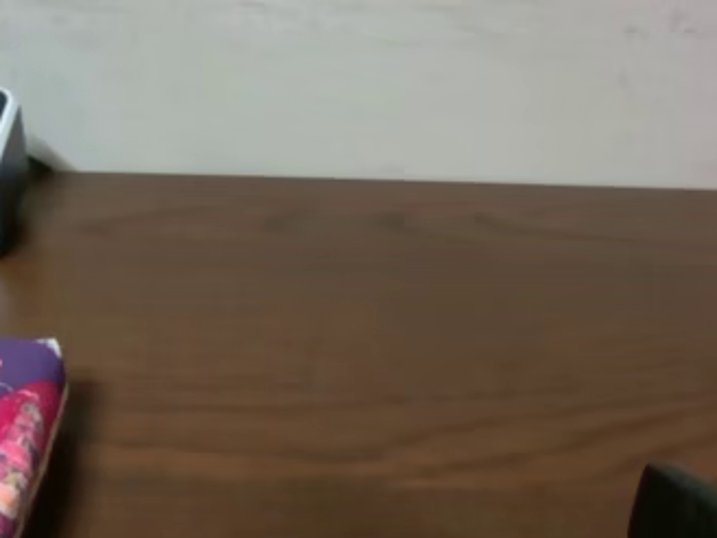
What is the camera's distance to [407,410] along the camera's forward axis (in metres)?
0.371

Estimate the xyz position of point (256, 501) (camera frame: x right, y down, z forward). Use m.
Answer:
(-0.045, 0.102, 0.307)

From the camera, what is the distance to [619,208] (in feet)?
2.023

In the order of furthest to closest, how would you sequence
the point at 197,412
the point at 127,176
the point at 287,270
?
the point at 127,176 → the point at 287,270 → the point at 197,412

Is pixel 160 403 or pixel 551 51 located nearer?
pixel 160 403

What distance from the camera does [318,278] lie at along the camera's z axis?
18.68 inches

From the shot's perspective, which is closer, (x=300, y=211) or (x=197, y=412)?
(x=197, y=412)

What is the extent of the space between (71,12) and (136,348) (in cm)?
29.7

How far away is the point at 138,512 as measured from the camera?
292mm

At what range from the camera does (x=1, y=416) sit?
0.257 metres

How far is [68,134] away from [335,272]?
27.2 cm

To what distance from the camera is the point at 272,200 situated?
0.574m

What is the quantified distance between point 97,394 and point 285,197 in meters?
0.269

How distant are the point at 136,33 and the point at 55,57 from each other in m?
0.069

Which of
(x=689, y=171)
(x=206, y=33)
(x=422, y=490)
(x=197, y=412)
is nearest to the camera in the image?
(x=422, y=490)

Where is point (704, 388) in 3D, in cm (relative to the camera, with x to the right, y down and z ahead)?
(18.7, 6.5, 41.5)

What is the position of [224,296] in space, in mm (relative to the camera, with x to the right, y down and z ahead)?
(-86, 17, 444)

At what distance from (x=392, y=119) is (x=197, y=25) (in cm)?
17.5

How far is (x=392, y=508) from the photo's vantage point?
0.313m

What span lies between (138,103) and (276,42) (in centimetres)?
12.4

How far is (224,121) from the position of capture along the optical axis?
58.6 cm

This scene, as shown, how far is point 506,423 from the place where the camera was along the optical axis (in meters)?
0.370
